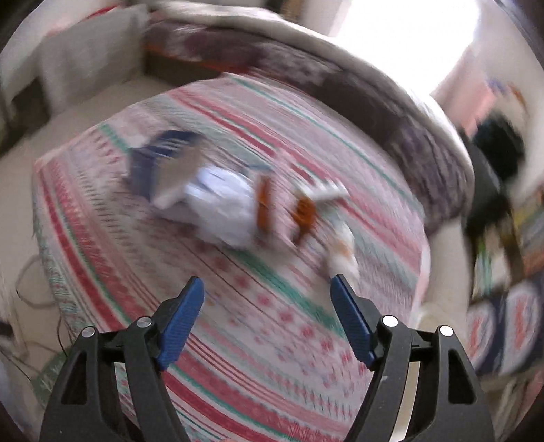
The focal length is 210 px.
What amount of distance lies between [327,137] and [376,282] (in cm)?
28.3

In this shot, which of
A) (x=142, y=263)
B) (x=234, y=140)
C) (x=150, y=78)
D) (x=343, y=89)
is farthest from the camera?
(x=150, y=78)

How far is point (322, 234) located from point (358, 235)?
0.202ft

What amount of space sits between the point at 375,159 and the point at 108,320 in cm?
52.3

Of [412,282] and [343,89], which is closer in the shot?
[412,282]

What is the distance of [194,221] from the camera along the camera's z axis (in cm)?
21.8

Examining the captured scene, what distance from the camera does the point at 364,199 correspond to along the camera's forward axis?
328mm

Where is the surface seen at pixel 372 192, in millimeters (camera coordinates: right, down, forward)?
(179, -52, 346)

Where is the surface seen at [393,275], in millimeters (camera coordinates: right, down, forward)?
(176, 78, 264)

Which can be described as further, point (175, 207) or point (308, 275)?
point (308, 275)

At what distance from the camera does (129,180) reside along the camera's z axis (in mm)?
234

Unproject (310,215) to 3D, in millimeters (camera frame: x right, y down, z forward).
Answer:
(43, -7, 235)

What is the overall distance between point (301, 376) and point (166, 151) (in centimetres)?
24.7

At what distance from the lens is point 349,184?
0.34m

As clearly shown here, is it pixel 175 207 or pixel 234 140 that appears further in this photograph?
pixel 234 140

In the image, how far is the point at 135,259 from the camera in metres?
0.19

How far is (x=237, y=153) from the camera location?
0.31m

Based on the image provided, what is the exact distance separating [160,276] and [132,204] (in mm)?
101

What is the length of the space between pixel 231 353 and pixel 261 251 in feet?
0.37

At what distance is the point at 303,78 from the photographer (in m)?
0.51

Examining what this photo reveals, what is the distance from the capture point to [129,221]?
20.8 centimetres

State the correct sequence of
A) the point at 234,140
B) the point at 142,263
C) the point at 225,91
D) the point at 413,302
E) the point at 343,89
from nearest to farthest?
the point at 142,263 → the point at 413,302 → the point at 234,140 → the point at 225,91 → the point at 343,89

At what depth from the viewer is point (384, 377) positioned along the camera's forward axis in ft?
0.14
